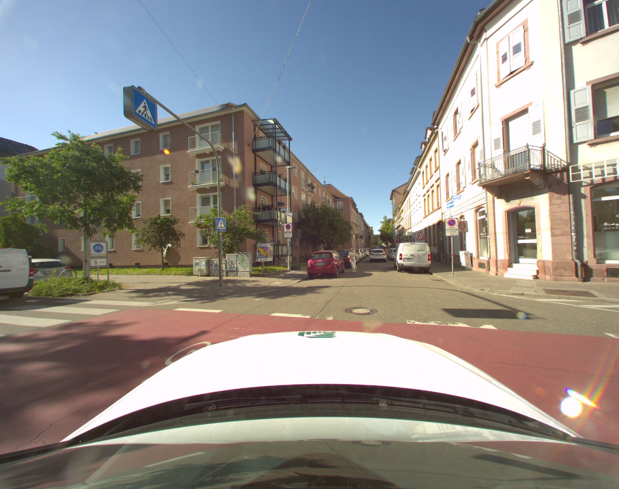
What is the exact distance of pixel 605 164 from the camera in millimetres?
8202

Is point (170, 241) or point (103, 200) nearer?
point (103, 200)

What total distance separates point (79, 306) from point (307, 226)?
20654 mm

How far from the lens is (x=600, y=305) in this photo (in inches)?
222

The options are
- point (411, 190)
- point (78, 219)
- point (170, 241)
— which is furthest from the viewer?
point (411, 190)

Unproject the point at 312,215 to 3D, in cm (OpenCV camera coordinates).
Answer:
(-16, -307, 2612)

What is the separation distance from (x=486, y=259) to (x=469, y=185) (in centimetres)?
462

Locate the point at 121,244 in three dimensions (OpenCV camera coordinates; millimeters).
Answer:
(-17415, 108, 20960)

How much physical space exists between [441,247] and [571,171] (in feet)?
46.3

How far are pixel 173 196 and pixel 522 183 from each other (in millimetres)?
22726

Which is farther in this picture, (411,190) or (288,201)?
(411,190)

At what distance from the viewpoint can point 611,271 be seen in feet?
26.7

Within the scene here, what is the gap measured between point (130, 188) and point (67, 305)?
16.9ft

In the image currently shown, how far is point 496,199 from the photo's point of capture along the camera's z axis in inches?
429

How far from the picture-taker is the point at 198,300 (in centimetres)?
790

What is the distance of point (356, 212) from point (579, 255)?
193 ft

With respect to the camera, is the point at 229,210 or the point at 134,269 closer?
the point at 229,210

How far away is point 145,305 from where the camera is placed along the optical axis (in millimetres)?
7165

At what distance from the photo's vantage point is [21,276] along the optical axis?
8.02m

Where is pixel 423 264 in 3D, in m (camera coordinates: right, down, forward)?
(6.57, 1.26, 13.86)

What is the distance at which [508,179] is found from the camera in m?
9.81

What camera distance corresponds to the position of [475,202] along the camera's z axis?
13165mm

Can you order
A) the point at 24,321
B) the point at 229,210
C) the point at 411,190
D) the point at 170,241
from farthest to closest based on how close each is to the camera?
the point at 411,190 > the point at 229,210 > the point at 170,241 > the point at 24,321
